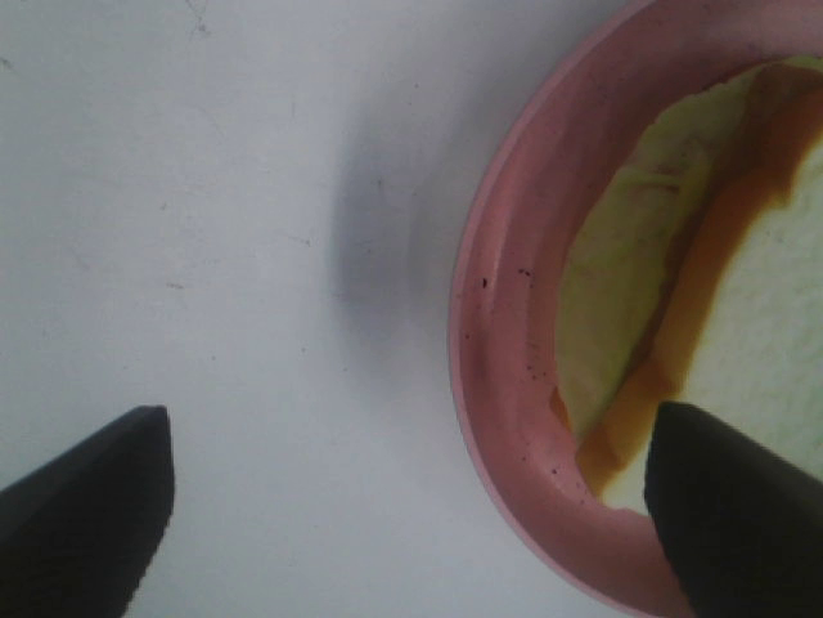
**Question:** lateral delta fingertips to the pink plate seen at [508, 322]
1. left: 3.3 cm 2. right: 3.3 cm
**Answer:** 2

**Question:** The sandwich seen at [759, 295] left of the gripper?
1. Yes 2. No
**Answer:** 2

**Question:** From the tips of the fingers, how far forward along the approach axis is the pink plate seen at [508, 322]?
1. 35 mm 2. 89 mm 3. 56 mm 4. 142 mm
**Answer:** 2

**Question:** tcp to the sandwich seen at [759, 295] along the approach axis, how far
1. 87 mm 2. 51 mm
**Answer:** 2

